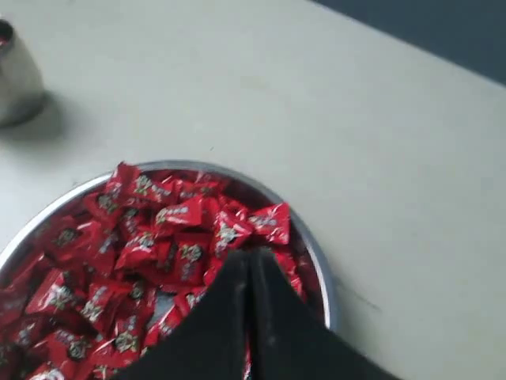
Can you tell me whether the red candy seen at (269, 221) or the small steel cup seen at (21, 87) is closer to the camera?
The red candy

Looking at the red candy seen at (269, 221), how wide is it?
2.8 cm

